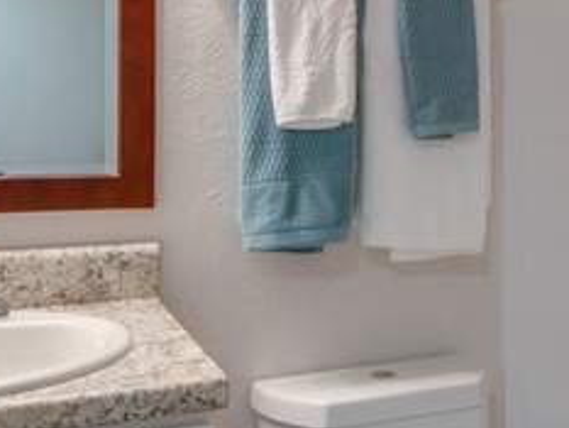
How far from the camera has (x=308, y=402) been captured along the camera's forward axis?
4.54 feet

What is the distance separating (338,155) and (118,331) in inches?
19.6

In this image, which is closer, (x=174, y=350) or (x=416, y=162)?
(x=174, y=350)

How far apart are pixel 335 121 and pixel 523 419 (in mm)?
838

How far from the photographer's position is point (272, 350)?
1554mm

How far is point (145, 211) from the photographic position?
1459 mm

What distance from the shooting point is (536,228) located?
1.71 metres

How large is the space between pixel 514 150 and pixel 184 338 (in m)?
0.88

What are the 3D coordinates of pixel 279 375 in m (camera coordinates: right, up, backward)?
(-0.01, -0.31, -1.55)

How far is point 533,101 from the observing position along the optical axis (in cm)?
168

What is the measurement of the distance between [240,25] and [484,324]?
84 centimetres

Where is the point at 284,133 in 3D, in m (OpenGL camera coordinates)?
(0.00, 0.15, -1.38)

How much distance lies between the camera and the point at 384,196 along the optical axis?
1.46m

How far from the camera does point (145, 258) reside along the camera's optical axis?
143 centimetres

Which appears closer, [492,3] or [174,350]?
[174,350]

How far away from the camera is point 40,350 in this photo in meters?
1.26

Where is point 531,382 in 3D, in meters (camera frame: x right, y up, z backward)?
(0.55, -0.37, -1.72)

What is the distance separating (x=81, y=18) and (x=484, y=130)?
0.80 metres

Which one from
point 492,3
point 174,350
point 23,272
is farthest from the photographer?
point 492,3

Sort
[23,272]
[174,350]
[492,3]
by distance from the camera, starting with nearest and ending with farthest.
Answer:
[174,350] → [23,272] → [492,3]

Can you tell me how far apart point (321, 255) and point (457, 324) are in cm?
35

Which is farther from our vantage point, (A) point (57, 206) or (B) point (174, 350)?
(A) point (57, 206)

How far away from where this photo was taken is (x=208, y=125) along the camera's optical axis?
58.4 inches
